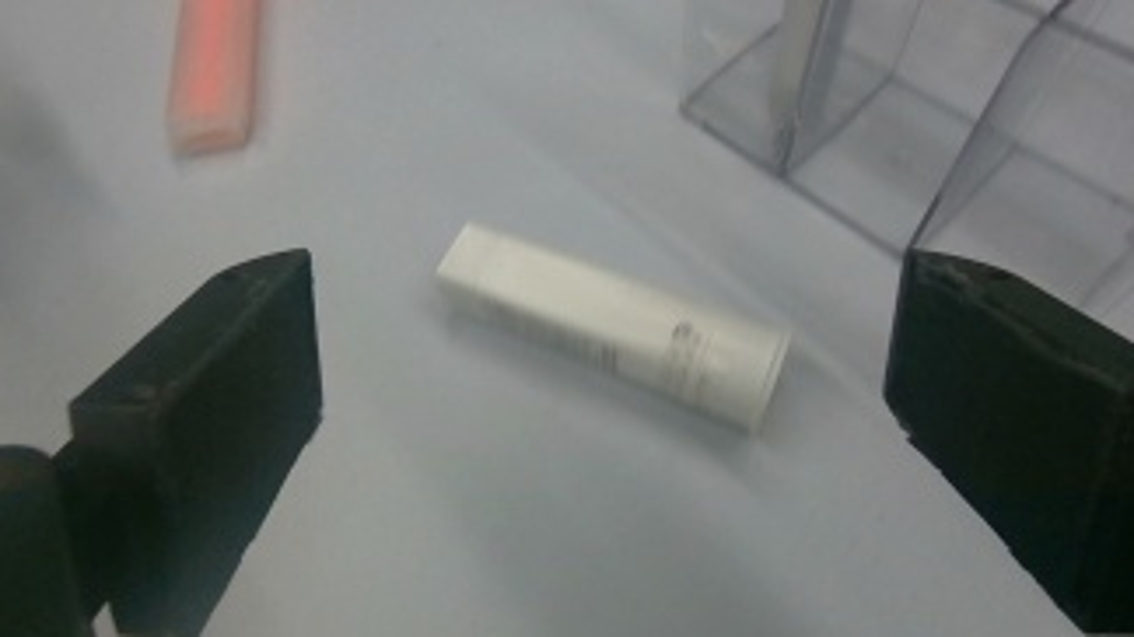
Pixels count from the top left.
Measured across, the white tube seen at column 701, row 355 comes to 0.8 in.
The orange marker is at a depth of 9.9 in.
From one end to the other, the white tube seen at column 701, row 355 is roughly 3.4 in.
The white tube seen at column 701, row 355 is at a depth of 6.9 in.
